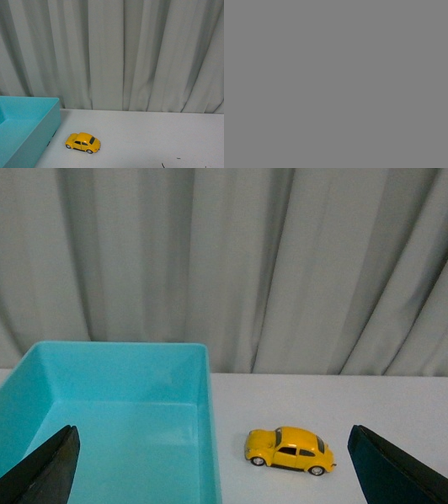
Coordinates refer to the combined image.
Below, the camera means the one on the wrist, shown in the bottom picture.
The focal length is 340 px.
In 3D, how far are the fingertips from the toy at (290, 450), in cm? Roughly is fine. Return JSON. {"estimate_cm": 33}
